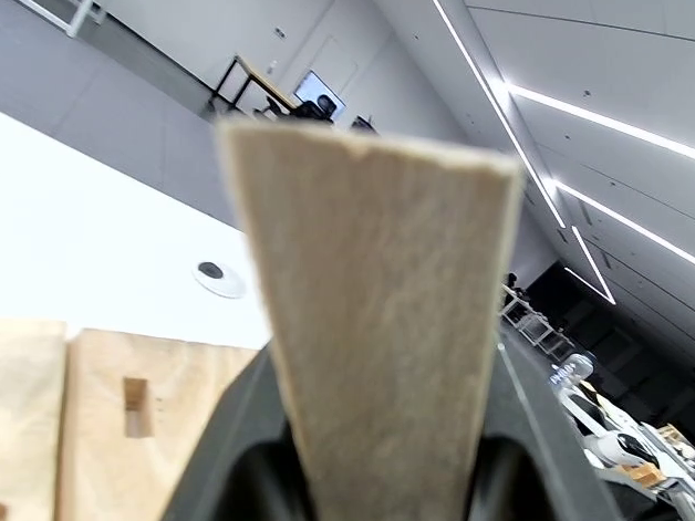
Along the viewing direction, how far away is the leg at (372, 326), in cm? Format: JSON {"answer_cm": 4.8}
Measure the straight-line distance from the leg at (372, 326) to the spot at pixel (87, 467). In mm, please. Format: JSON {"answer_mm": 206}
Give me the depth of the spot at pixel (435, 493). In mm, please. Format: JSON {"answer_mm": 55}
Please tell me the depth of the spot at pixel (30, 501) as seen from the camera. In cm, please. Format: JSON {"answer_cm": 14.8}
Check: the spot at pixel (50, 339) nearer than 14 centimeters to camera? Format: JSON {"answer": false}
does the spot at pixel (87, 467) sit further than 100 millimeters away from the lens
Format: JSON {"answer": true}
